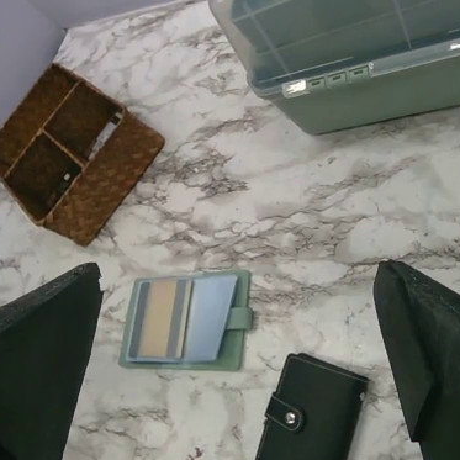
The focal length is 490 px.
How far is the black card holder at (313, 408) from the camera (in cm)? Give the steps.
Real span ≈ 7.6 cm
Opposite edges: (266, 415), (351, 439)
Span in pixels = √((351 − 266)² + (439 − 415)²) = 88 px
Distance = focal length × real span / span in pixels = 490 × 7.6 / 88 = 42.3 cm
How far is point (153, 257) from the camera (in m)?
0.602
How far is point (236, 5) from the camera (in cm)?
39.2
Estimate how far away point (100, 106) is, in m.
0.735
